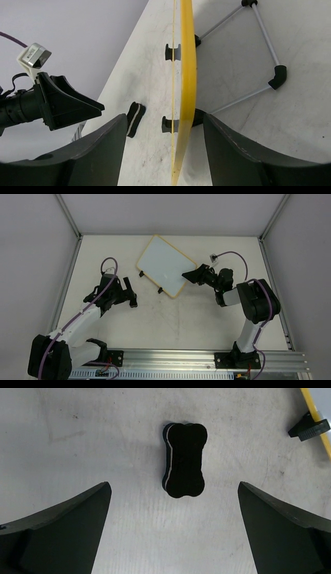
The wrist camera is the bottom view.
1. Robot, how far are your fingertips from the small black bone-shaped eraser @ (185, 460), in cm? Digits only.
5.6
